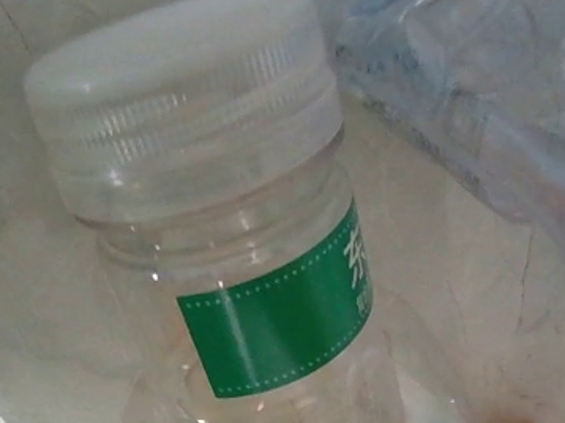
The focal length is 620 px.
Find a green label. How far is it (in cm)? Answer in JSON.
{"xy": [264, 332], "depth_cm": 8.3}
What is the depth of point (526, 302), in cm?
16.8
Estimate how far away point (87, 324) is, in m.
0.130
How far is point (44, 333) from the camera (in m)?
0.128
